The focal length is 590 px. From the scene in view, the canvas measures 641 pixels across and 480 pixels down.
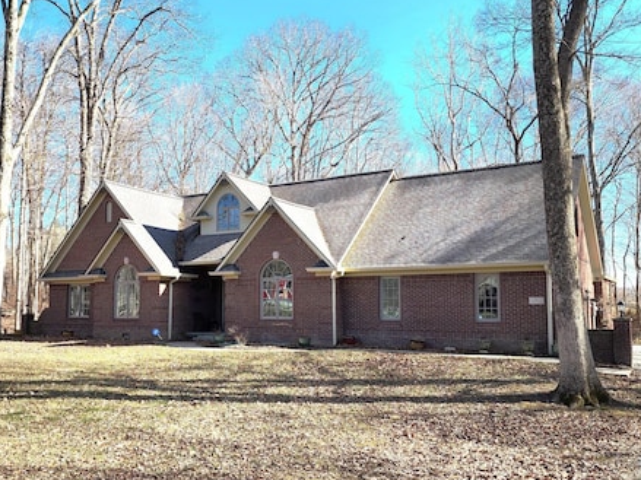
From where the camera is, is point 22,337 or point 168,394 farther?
point 22,337

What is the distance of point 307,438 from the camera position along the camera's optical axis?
7260 mm

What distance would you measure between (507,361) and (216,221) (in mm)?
13211

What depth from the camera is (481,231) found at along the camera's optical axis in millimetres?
18656

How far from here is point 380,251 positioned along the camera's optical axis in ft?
63.8

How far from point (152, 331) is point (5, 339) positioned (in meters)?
5.07

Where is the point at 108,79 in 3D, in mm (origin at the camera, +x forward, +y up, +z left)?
(30058, 8352, 11027)

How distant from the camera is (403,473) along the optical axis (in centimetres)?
595

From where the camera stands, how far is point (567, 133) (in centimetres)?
1080

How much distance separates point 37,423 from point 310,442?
142 inches

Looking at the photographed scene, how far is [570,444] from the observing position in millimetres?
7501

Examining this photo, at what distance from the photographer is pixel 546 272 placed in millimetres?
16714

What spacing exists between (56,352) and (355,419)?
10367 mm

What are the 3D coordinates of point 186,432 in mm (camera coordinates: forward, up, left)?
(7287, -2455, 1710)

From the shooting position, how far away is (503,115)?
110 feet

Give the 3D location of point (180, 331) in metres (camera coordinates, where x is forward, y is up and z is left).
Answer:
(21.67, -3.47, 5.28)

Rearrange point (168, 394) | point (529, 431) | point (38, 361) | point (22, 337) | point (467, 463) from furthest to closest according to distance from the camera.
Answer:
1. point (22, 337)
2. point (38, 361)
3. point (168, 394)
4. point (529, 431)
5. point (467, 463)

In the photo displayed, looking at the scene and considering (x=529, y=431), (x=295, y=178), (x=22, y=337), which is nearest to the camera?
(x=529, y=431)

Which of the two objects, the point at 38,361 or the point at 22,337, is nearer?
the point at 38,361

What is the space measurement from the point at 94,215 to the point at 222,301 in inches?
266

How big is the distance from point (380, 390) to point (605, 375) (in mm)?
5466

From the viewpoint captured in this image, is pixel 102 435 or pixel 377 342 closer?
pixel 102 435

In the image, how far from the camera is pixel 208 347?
18054mm
